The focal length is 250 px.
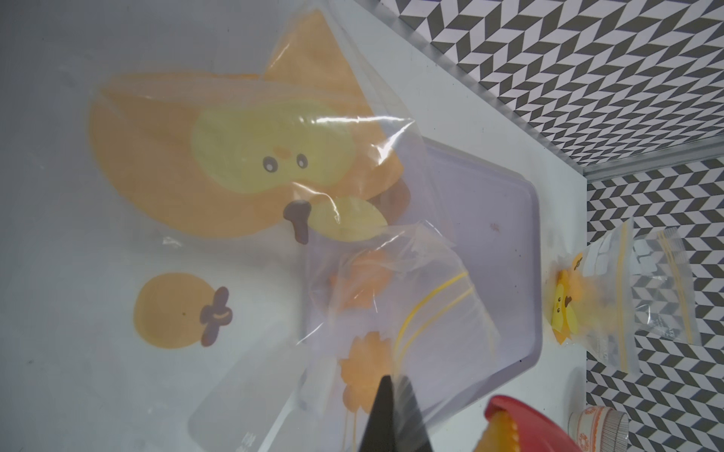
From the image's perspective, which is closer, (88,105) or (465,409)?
(88,105)

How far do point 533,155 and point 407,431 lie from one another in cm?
52.5

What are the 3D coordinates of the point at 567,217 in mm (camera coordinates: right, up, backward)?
(426, 39, -568)

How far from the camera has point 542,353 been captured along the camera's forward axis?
44.3 centimetres

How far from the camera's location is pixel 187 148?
155mm

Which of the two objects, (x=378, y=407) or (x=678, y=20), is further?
(x=678, y=20)

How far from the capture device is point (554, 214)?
51.5cm

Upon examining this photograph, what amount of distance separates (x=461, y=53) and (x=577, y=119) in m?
0.277

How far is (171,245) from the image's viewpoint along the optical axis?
151 mm

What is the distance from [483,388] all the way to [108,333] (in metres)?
0.374

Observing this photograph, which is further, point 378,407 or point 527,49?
point 527,49

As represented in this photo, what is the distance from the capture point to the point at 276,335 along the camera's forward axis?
0.620 feet

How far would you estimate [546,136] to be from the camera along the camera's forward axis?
49.5 cm

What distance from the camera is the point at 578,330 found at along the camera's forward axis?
0.421 meters

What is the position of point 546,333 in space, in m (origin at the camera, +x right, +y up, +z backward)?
(0.304, -0.163, -0.454)

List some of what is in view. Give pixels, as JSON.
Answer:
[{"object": "resealable bag", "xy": [391, 156]}]

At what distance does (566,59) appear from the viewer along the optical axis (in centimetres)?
33.0

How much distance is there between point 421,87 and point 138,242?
297 mm
